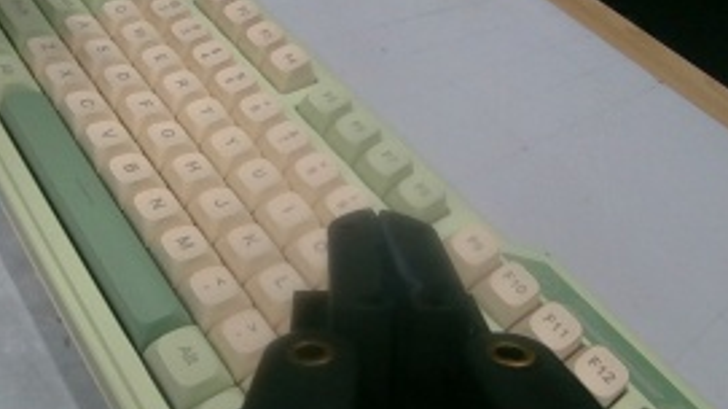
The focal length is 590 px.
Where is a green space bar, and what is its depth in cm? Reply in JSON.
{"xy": [151, 313], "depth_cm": 17.2}
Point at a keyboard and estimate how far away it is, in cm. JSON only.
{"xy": [178, 143], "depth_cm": 21.5}
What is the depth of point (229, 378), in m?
0.167
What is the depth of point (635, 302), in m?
0.256
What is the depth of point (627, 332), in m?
0.202
